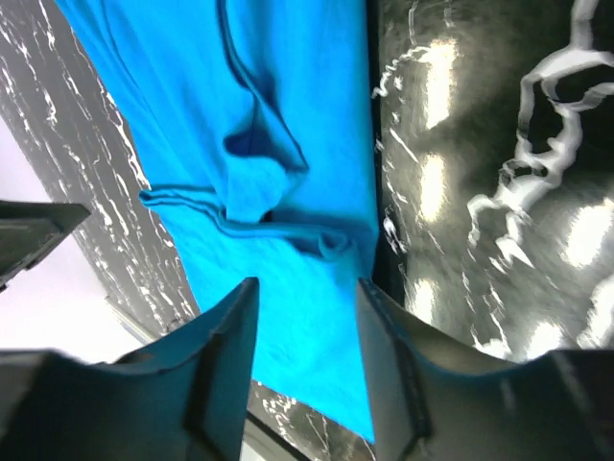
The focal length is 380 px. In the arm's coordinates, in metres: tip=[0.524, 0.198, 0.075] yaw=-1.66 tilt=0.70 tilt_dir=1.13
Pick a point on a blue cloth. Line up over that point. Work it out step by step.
Blue cloth: pixel (242, 95)
Going straight down, the gripper lands at: (381, 216)
Offset right in the picture ≈ -0.074 m
Offset up in the picture ≈ 0.050 m
Picture right, in the arm's axes = (cos(yaw), sin(yaw)) = (cos(-1.66), sin(-1.66)) = (-0.089, -0.996)
Picture up, in the arm's axes = (-sin(yaw), cos(yaw)) = (0.996, -0.089)
Move = offset right × picture right + offset up × picture up = -0.074 × (-0.089, -0.996) + 0.050 × (0.996, -0.089) = (0.056, 0.069) m
New position = tip + move = (0.524, 0.198) + (0.056, 0.069) = (0.580, 0.267) m
Distance to move = √(0.056² + 0.069²) = 0.089 m
Lined up before the move (within 0.02 m)? 0.089 ≥ 0.02, so no
